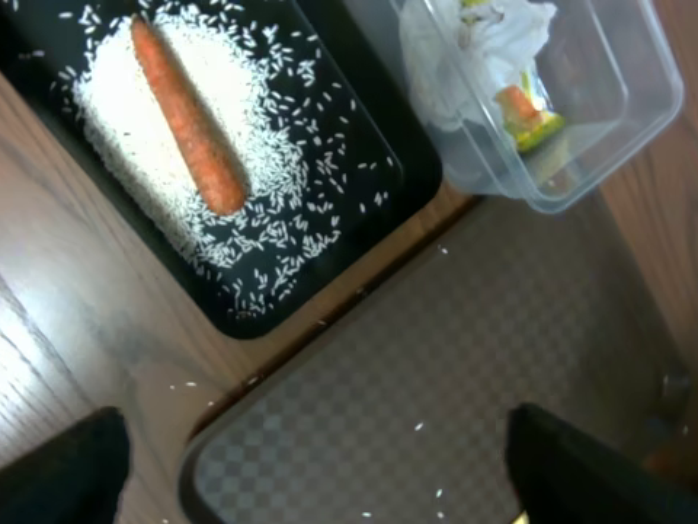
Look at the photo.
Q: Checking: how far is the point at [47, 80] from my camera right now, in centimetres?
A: 27.2
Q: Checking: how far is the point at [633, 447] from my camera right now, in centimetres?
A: 46.7
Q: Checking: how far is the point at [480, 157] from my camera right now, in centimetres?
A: 30.6
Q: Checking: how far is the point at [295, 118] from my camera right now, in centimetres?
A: 32.5
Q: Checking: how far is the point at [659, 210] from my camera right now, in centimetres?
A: 45.0
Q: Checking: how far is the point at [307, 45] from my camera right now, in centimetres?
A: 32.2
